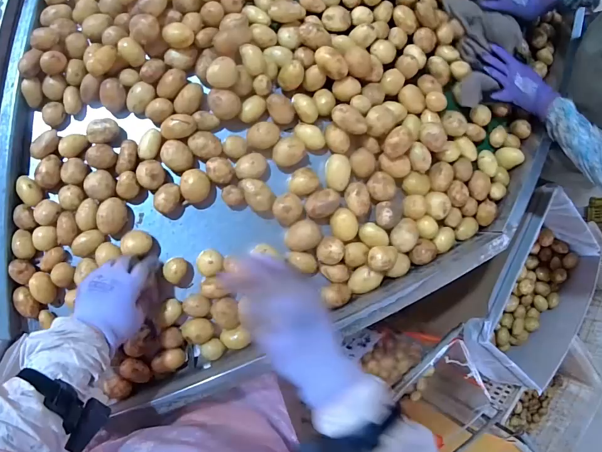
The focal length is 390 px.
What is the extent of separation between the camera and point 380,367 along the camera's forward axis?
959 mm

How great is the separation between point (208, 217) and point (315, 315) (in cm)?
22.7

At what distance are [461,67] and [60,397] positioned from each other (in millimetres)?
724

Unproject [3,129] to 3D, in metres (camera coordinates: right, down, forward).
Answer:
(-0.435, -0.160, 0.440)

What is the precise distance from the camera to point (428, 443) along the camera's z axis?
0.342m

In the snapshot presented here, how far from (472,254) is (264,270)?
32.3cm

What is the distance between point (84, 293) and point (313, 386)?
29.4cm

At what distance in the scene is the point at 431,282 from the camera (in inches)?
21.21

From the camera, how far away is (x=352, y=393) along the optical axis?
0.369m

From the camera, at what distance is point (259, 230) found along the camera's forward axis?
556mm

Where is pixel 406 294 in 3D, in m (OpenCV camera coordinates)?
(0.152, 0.094, 0.531)

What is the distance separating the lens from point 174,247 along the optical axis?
1.750 feet

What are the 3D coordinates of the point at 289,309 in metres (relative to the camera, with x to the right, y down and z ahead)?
(-0.012, 0.090, 0.412)

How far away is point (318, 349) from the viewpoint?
1.294 ft

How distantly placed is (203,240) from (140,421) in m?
0.294

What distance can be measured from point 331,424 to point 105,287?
30.2cm

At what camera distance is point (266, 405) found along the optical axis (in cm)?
59.7

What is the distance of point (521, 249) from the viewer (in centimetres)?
76.2
